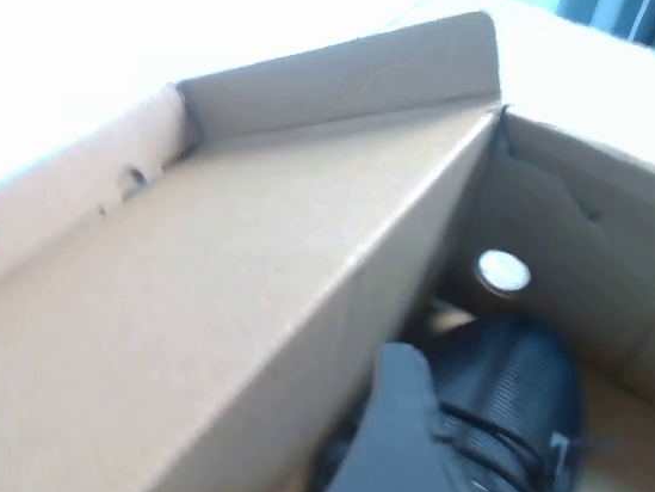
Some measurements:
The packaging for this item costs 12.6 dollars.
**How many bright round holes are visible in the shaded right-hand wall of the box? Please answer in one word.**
One

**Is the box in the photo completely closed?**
No, the box is open.

**Can you tell how far the spot at pixel (51, 195) is from the camera? (in millimeters)**
374

**I'm wondering how far the spot at pixel (477, 409) is from the spot @ (500, 416). (in millimeters)**
9

**Is the spot @ (500, 416) or the spot at pixel (218, 137) the nearer one?**
spot @ (500, 416)

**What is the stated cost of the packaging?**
12.6 dollars.

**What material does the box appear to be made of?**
Brown cardboard.

